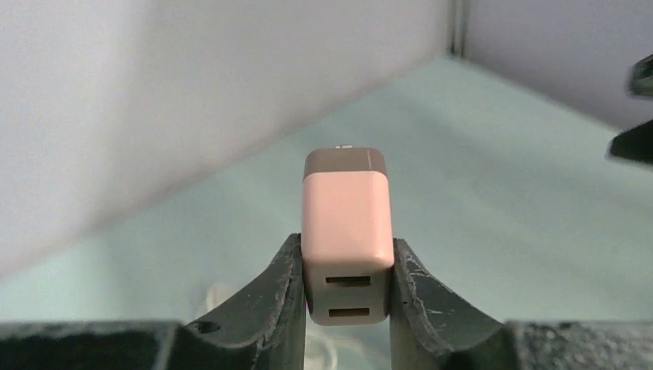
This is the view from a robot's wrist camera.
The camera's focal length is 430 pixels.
<question>How much deeper does the surface at (x=26, y=208) sit in the image than the surface at (x=422, y=353)? No need to be exact. Answer in a sentence.</question>
<answer>Relative to the camera, the surface at (x=26, y=208) is deeper than the surface at (x=422, y=353) by 544 millimetres.</answer>
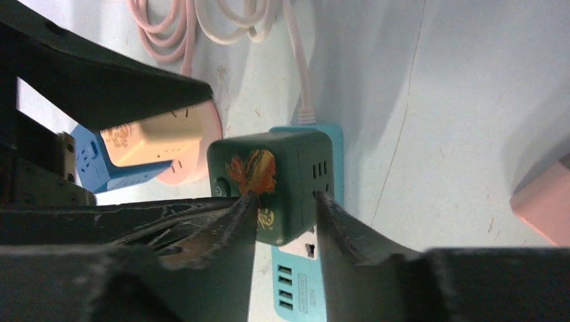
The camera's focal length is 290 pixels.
<question>How much deeper does the surface at (x=305, y=92) sit in the image than the surface at (x=544, y=86)? No need to be exact. Answer in a sentence.</question>
<answer>Relative to the camera, the surface at (x=305, y=92) is deeper than the surface at (x=544, y=86) by 66 millimetres.</answer>
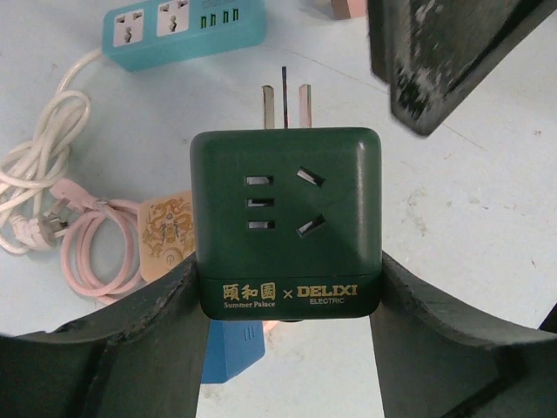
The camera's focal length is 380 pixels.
<question>How much deeper does the surface at (x=439, y=150) sit in the image than the surface at (x=218, y=138)? No need to be exact. Answer in a sentence.</question>
<answer>Relative to the camera, the surface at (x=439, y=150) is deeper than the surface at (x=218, y=138) by 174 millimetres.</answer>
